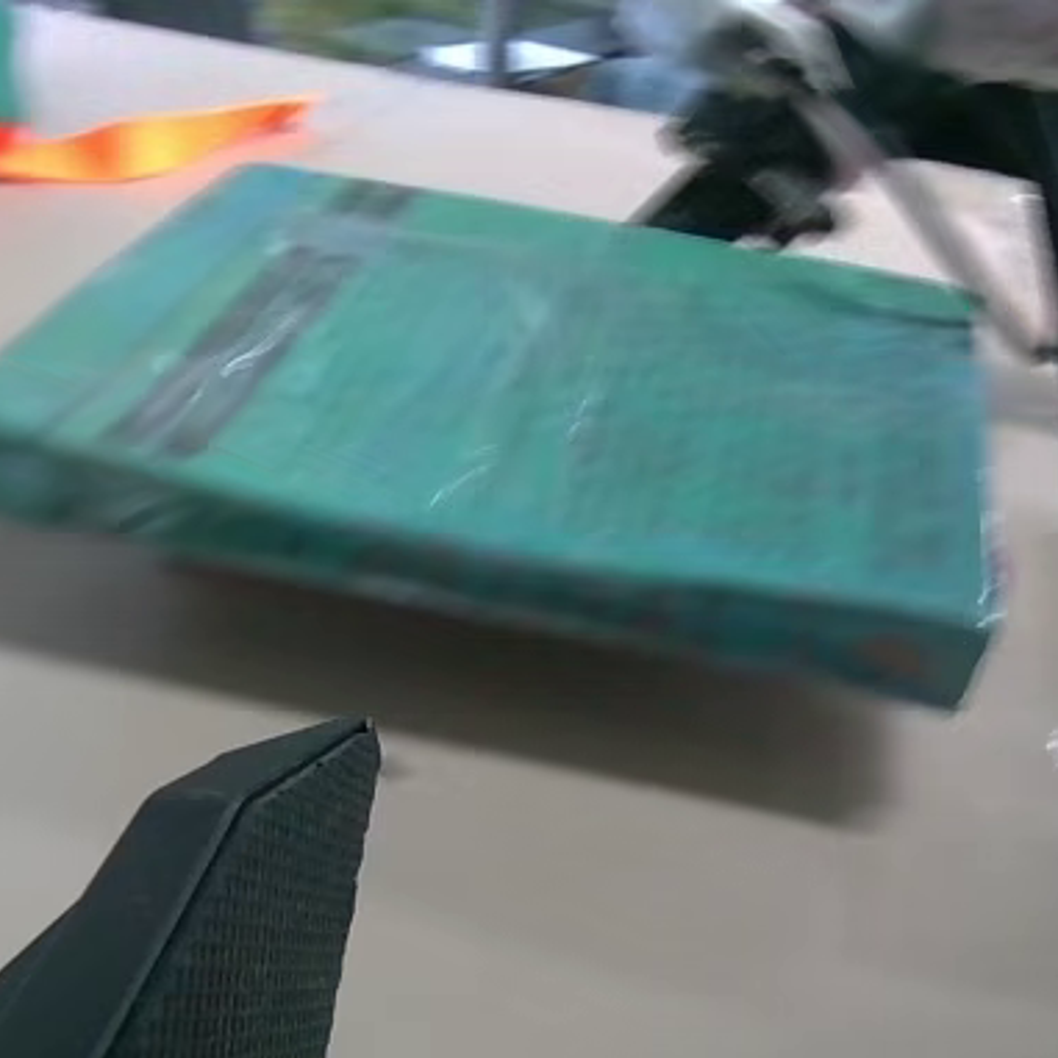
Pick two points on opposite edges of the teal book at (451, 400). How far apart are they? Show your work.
True span ~ 23.1 cm
Opposite edges: (40, 321), (983, 503)
Span in pixels = sqrt((983 - 40)**2 + (503 - 321)**2) = 960 px
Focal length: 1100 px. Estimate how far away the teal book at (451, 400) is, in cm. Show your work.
Distance from the camera = focal length * true span / span in pixels = 1100 * 23.1 / 960 = 26.5 cm
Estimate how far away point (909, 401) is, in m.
0.29
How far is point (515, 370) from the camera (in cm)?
27.5
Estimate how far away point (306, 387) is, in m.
0.26
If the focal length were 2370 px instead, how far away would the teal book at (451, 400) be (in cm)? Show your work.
Distance from the camera = focal length * true span / span in pixels = 2370 * 23.1 / 960 = 57.0 cm
